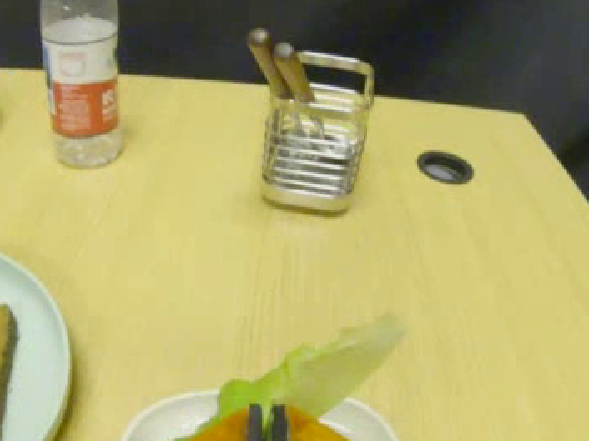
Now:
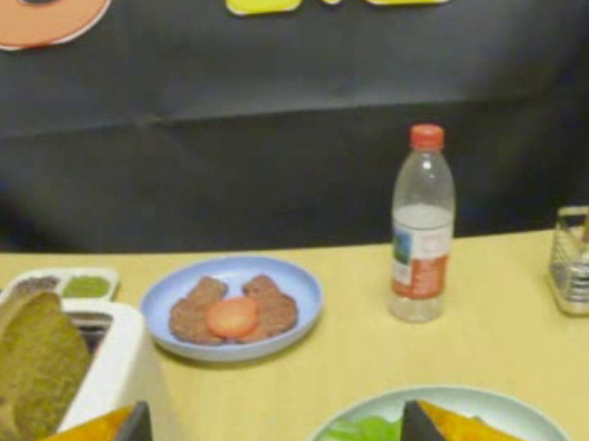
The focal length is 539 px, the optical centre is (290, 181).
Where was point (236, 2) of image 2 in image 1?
out of view
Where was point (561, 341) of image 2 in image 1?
[231, 233]
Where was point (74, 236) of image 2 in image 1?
out of view
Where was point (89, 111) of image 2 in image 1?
out of view
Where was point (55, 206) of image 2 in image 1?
out of view
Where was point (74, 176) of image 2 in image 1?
out of view
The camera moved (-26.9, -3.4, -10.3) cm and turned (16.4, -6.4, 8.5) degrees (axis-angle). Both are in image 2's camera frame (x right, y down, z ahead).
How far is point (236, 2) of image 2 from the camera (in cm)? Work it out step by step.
Match in image 1: out of view, so can't triangulate
Depth by eye ~ 75.7 cm
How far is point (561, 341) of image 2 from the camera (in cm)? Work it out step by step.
Match in image 1: (231, 233)
Lens distortion: too large to triangulate
Depth by eye ~ 47.5 cm
